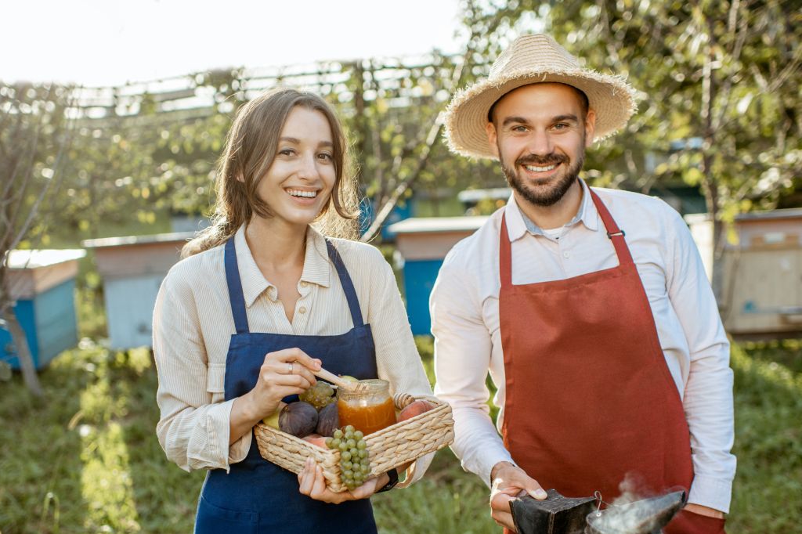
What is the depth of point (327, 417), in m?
1.908
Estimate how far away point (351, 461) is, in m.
1.731
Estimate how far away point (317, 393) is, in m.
1.952
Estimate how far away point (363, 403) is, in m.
1.845
